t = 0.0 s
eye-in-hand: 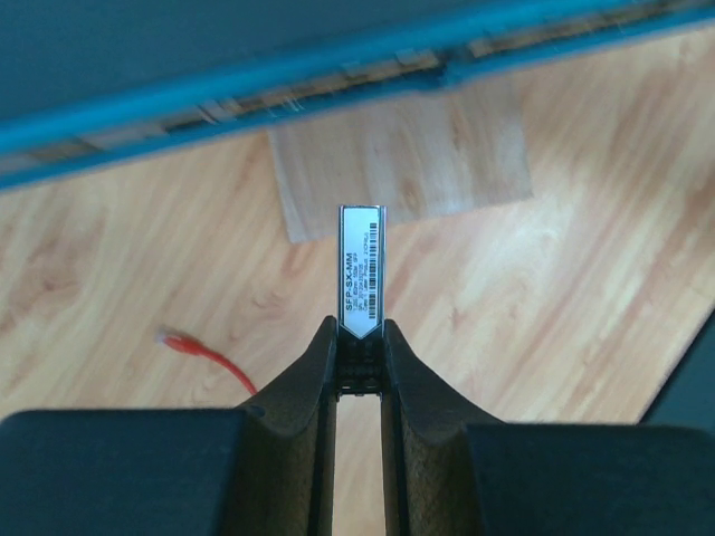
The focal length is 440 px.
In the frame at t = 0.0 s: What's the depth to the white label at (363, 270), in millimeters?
114 millimetres
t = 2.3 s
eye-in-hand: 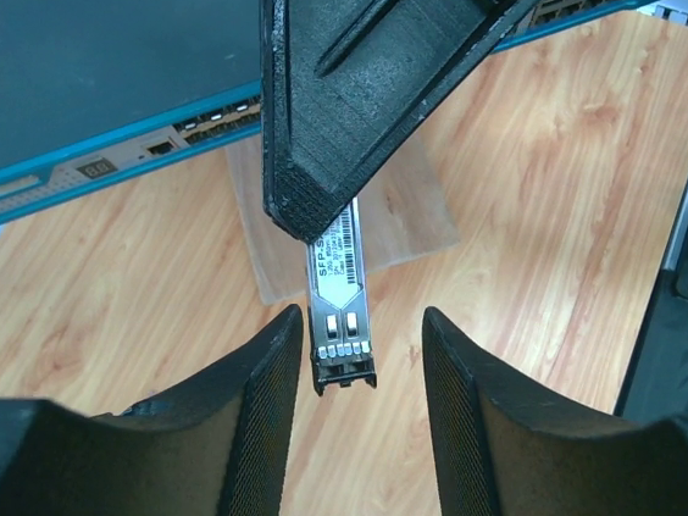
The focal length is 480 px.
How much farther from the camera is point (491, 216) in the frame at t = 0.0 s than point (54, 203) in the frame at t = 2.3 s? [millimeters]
127 millimetres
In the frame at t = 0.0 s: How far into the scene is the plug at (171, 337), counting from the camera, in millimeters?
404 millimetres
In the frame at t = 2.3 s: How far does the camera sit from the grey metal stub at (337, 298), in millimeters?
115 millimetres
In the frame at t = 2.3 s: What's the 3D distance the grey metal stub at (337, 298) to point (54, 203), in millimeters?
232 millimetres
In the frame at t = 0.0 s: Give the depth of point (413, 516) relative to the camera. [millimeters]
65 millimetres
